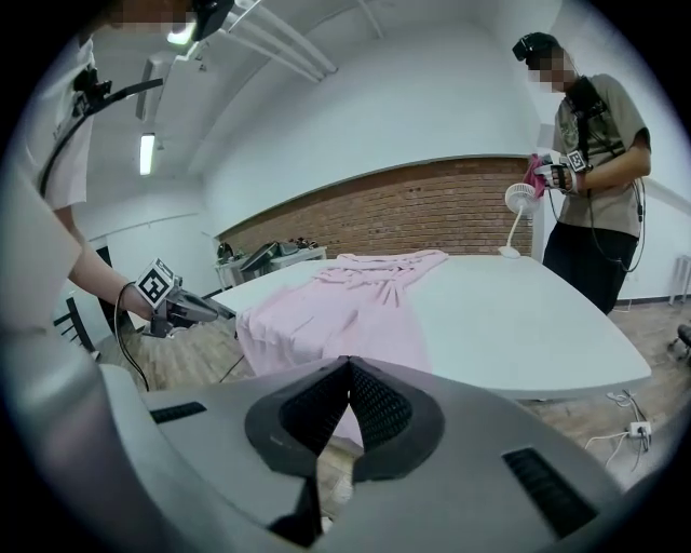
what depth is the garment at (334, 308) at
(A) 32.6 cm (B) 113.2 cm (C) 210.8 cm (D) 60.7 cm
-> A
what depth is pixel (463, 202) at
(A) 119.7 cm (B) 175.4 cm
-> A
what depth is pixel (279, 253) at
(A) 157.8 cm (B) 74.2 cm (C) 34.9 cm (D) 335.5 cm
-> A
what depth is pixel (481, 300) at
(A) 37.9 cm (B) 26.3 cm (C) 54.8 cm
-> B
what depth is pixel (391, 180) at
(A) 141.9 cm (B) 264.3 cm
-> A
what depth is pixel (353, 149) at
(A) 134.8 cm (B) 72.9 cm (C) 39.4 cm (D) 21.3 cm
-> A
